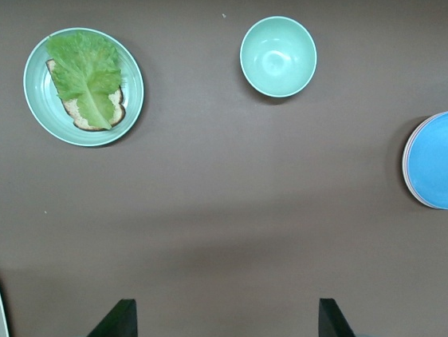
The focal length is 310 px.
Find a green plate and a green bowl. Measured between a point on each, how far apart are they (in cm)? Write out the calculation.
Green plate: at (41, 93), depth: about 54.1 cm
Green bowl: at (278, 49), depth: about 56.7 cm
Gap in the image plane: about 43.1 cm
Depth gap = 56.7 - 54.1 = 2.6 cm
Total distance = sqrt(gap in the image plane^2 + depth gap^2) = sqrt(43.1^2 + 2.6^2) = 43.2 cm
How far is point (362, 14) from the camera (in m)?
0.583
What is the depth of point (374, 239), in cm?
64.8
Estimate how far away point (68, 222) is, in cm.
58.7
